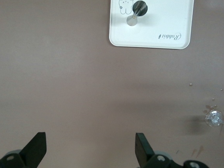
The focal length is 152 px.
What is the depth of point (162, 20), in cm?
57.3
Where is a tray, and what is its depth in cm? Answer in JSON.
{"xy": [169, 20], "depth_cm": 57.3}
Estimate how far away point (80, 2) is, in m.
0.57
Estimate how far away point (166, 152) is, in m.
0.63
